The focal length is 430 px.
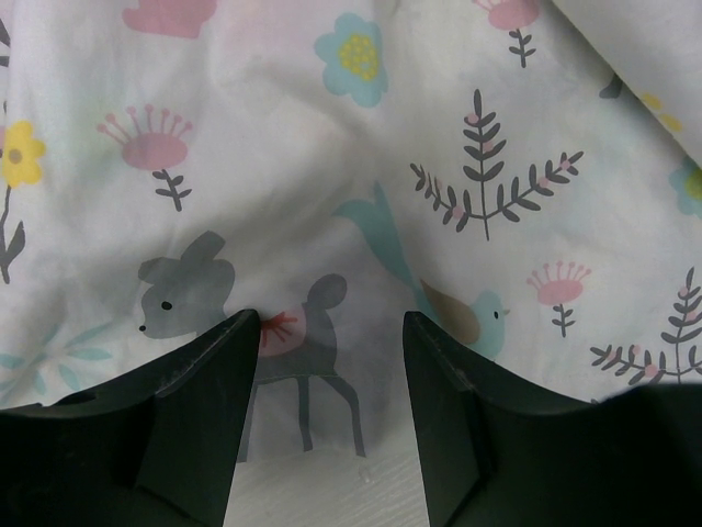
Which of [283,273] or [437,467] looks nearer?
[437,467]

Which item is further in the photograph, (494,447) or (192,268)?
(192,268)

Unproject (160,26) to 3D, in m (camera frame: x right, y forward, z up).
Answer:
(-0.056, 0.129, 0.074)

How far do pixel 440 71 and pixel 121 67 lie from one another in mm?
102

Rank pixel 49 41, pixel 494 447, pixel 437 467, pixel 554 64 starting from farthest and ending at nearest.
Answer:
1. pixel 554 64
2. pixel 49 41
3. pixel 437 467
4. pixel 494 447

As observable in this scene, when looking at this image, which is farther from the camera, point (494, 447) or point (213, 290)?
point (213, 290)

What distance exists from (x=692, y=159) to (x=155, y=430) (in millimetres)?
180

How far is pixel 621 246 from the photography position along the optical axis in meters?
0.159

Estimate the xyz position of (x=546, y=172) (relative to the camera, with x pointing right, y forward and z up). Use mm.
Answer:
(73, 154, 35)

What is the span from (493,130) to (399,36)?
0.045 meters

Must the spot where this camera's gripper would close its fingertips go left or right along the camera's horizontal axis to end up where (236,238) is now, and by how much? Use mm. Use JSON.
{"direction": "left", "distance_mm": 30}

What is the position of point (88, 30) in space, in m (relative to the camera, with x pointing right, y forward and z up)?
(-0.076, 0.125, 0.071)

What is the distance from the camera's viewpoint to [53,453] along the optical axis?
5.0 cm

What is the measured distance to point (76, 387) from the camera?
0.139 metres

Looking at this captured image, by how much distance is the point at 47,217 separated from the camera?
0.128 metres

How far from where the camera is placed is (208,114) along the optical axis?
5.27 inches

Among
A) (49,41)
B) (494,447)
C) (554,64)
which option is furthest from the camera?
(554,64)

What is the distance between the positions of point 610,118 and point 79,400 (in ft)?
0.579

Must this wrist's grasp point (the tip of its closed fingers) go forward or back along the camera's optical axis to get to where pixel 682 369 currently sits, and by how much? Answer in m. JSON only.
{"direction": "forward", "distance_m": 0.021}

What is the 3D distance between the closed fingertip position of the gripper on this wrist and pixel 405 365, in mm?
32

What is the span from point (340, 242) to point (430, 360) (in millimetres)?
57

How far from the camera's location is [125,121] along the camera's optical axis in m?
0.130

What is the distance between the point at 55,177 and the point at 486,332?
0.495 ft

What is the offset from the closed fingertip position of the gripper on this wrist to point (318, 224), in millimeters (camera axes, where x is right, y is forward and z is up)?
(-4, -6, 32)

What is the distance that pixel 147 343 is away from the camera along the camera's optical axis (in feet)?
0.466

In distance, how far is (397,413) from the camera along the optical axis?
15.8cm

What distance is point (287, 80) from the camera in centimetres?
13.4
